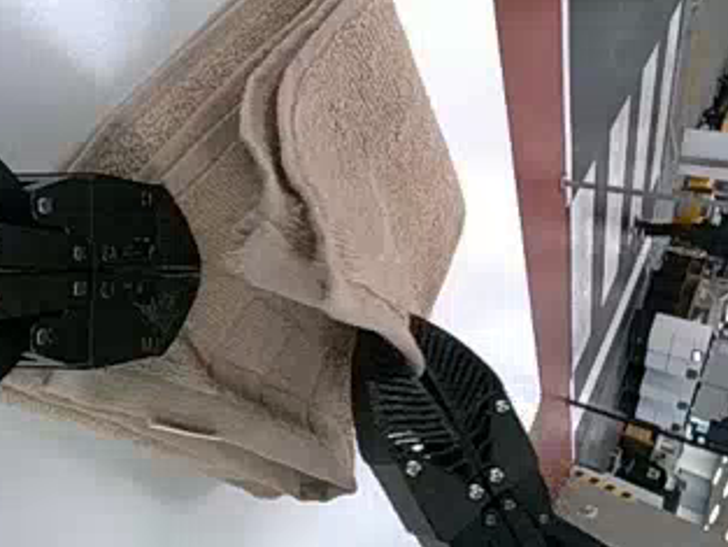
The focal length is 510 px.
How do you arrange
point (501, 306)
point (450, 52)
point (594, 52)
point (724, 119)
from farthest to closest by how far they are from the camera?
point (724, 119) > point (594, 52) > point (501, 306) > point (450, 52)

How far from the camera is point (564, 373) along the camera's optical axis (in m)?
4.842

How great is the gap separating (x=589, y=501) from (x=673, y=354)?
3.005 m

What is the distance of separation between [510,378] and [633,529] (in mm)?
6192

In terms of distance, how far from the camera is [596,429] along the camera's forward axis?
7109mm

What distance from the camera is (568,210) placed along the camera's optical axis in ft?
11.944

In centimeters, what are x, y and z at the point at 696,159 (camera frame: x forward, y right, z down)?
(648.8, 433.2, -148.8)

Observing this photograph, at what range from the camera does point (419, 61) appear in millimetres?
315

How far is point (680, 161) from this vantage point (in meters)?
6.591

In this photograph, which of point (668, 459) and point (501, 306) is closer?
point (501, 306)

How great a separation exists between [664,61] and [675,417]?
585.0cm

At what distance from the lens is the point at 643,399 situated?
8323mm

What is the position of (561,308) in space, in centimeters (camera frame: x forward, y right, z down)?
(415.0, 163.1, 28.7)

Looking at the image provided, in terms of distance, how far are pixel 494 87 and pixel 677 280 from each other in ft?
31.062

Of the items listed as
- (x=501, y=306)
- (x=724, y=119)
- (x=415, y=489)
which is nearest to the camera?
(x=415, y=489)

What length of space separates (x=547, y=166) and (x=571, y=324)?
203.2 centimetres

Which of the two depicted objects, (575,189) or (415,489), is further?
(575,189)

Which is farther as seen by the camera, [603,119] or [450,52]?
[603,119]

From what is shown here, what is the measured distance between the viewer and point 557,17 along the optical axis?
264.2 cm

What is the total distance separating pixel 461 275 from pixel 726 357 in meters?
11.372

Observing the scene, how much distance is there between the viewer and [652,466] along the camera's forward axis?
892.9 cm

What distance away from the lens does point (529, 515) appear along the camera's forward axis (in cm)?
19.2

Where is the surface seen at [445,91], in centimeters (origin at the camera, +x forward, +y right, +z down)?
(34.8, 5.6, -12.6)
